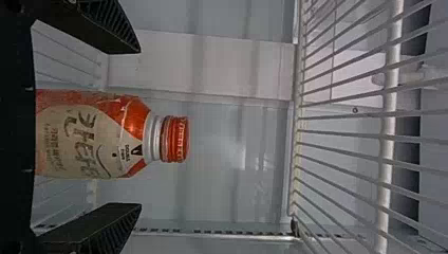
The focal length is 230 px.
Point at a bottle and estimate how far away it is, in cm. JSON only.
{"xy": [103, 135], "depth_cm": 15.6}
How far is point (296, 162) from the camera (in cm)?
32.7
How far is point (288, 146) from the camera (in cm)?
36.2
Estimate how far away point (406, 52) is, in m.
0.36
